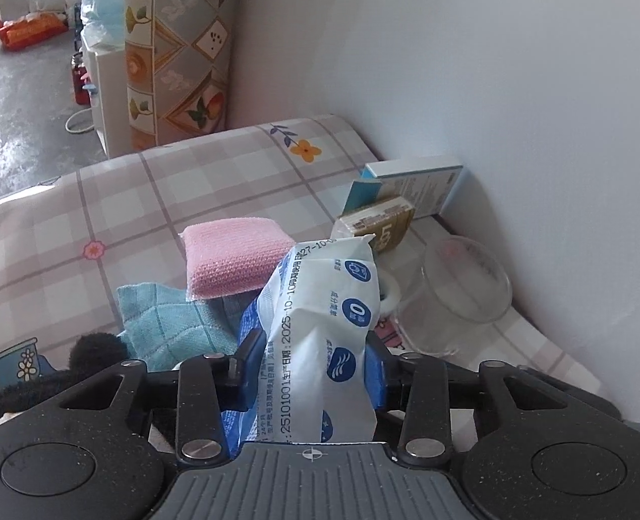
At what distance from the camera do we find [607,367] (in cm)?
28.0

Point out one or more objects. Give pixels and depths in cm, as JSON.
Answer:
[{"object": "wipes pack", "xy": [323, 323], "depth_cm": 12.6}]

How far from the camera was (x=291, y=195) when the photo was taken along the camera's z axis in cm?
36.2

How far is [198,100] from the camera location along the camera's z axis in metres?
0.61

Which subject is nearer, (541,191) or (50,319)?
(50,319)

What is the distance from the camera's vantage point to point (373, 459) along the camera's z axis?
0.06 metres

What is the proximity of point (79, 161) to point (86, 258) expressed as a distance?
0.83 m

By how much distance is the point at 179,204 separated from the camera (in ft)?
1.06

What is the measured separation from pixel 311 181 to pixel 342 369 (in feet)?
0.92

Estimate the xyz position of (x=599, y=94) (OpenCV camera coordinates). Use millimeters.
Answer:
(221, -129, 217)

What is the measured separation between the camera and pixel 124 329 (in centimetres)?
24.6

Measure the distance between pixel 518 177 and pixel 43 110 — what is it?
140.7cm

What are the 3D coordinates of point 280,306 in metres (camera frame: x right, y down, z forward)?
(-0.014, 0.016, 0.131)

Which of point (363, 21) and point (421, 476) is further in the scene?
point (363, 21)

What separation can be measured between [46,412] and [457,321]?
0.774 ft

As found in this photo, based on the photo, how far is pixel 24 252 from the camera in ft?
0.84

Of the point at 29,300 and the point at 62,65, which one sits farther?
the point at 62,65

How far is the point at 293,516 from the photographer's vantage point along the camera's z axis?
0.05 meters
